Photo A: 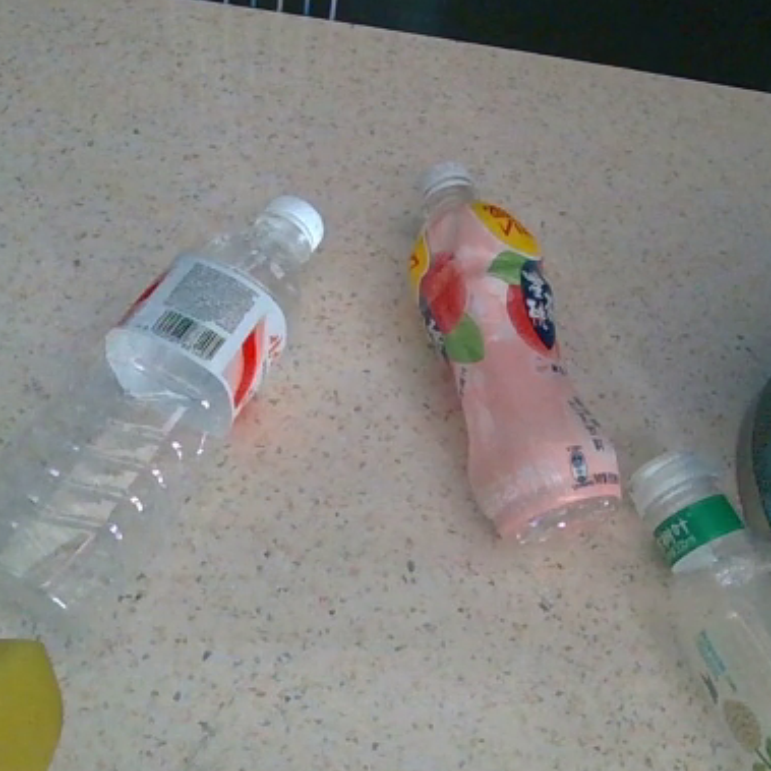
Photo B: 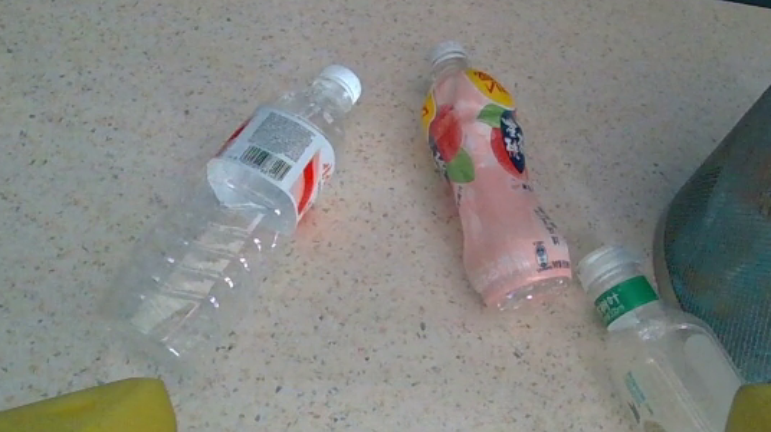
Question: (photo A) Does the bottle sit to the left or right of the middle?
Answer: Right.

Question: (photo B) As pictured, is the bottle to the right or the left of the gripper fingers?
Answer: Right.

